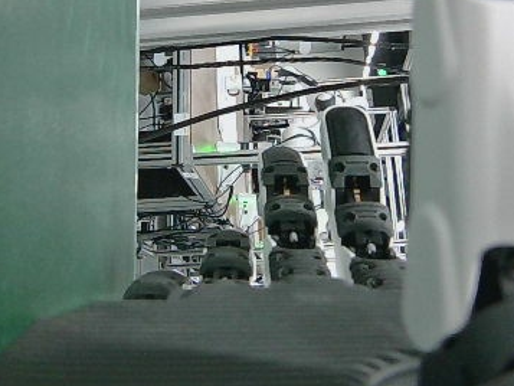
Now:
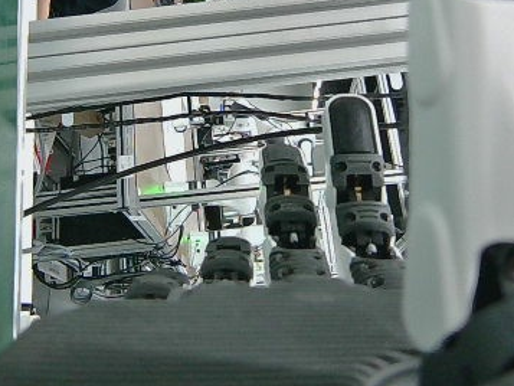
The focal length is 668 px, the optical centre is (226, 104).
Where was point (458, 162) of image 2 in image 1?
on the gripper
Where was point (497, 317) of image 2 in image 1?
on the gripper
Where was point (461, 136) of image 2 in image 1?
on the gripper
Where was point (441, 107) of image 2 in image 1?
on the gripper
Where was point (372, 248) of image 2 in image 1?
on the gripper
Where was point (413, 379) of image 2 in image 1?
on the gripper
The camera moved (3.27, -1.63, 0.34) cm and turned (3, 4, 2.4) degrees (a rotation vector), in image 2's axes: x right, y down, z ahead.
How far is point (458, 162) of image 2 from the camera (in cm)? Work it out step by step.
In image 1: it moves with the camera, so can't triangulate
Estimated depth ≈ 6.8 cm
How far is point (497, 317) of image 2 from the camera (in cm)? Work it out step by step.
In image 1: it moves with the camera, so can't triangulate
Estimated depth ≈ 6.5 cm
